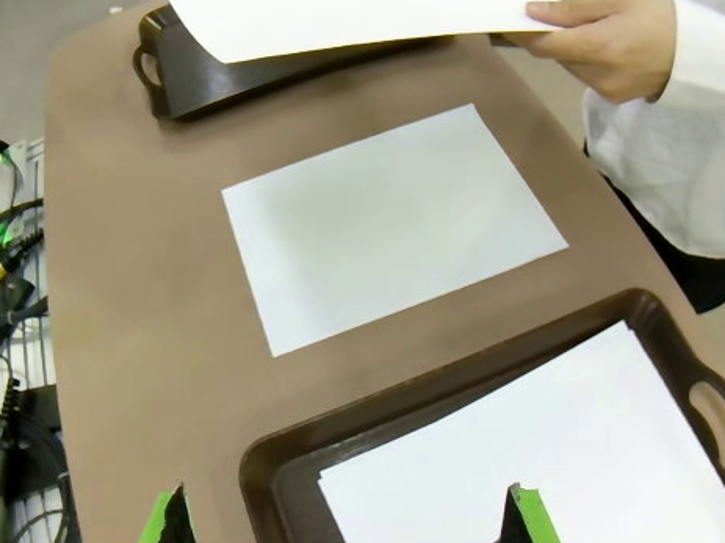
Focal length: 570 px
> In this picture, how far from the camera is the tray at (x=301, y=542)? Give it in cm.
Depth: 42.1 cm.
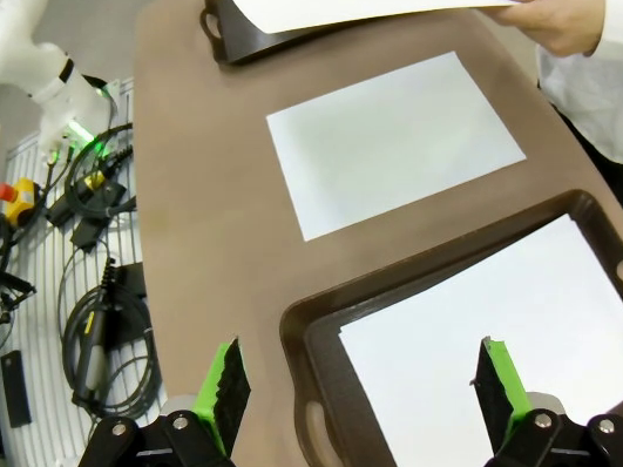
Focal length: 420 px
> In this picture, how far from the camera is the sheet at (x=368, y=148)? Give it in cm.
Depth: 54.3 cm.
